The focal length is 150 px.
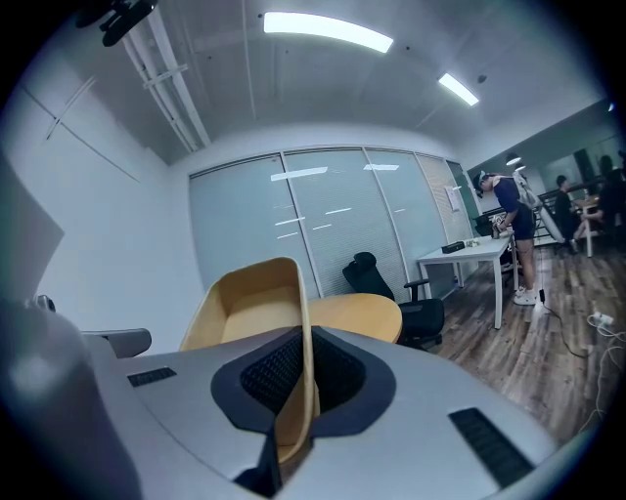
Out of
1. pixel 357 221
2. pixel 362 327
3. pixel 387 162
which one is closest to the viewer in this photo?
pixel 362 327

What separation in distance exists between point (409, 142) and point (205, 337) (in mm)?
3134

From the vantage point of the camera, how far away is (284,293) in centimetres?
15.9

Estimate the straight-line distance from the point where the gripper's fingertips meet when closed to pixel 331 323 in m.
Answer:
0.696

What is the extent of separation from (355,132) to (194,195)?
6.993 ft

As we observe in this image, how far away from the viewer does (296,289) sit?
0.158m

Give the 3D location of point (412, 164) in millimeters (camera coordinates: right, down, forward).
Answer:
(1533, -1367, 1805)

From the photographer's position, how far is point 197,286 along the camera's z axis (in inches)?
45.10

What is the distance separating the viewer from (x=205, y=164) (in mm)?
1235

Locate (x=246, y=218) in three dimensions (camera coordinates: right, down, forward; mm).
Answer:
(-619, -336, 1316)

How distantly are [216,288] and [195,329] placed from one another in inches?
2.02

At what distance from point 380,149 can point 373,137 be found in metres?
0.234

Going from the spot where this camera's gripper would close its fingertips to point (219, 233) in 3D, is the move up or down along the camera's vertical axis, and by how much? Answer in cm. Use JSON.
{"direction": "up", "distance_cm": 23.9}

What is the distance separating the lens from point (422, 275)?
5.393 ft

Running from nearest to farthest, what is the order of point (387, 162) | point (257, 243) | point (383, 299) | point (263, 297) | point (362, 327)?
point (263, 297)
point (362, 327)
point (383, 299)
point (257, 243)
point (387, 162)

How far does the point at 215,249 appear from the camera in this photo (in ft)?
4.067

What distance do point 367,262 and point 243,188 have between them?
1.395 metres

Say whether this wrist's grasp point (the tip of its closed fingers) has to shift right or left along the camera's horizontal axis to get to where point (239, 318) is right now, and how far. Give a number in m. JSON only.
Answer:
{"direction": "left", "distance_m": 0.076}

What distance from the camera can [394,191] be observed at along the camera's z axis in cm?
166.8

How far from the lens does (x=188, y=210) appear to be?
1171mm

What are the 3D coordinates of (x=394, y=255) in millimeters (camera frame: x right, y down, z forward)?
(961, 22, 1590)

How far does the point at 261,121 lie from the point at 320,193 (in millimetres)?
1211

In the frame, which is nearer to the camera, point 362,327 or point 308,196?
point 362,327

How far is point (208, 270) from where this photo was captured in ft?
3.979

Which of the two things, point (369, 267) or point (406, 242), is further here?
point (406, 242)

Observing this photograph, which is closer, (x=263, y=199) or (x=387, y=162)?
(x=263, y=199)

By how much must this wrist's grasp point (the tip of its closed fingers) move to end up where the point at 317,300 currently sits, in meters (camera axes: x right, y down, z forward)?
(0.054, 0.365, 1.173)
